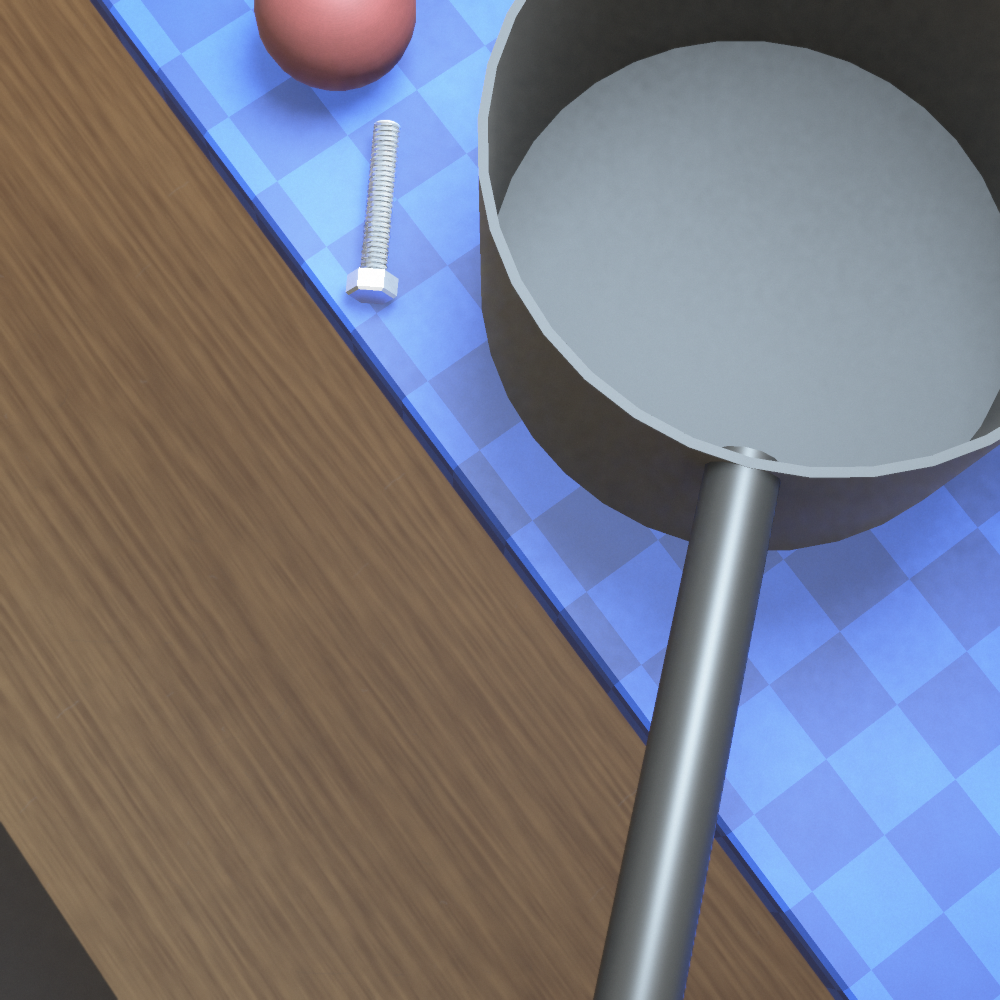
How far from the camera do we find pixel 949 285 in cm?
59.8

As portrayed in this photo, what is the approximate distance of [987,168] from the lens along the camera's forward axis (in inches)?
23.72

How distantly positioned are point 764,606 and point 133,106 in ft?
3.332

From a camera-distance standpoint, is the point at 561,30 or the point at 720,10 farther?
the point at 720,10

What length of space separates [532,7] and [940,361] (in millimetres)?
195

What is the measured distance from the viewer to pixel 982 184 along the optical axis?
608 mm

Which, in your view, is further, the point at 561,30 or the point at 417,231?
the point at 417,231

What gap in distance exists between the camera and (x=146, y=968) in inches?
49.90

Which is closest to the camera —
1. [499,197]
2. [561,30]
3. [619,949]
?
[619,949]

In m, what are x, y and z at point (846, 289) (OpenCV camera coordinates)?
(0.123, -0.075, 0.597)

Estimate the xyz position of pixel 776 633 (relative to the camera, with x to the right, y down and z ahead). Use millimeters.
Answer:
(94, 45, 572)

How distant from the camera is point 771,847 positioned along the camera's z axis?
21.86 inches

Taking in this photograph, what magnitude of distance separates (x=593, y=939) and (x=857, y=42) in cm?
84.4

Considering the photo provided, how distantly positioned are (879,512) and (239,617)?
0.864 meters

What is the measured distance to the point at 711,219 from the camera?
23.69 inches

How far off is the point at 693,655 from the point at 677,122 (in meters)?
0.244

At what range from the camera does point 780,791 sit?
55.9 cm

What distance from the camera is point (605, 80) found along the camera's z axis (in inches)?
24.14

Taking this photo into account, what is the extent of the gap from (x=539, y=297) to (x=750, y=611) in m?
0.181

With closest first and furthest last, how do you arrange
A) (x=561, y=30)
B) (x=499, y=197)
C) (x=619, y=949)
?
(x=619, y=949), (x=561, y=30), (x=499, y=197)

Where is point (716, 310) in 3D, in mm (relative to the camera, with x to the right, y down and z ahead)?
(76, -67, 594)

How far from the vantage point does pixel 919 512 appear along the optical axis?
0.583 m
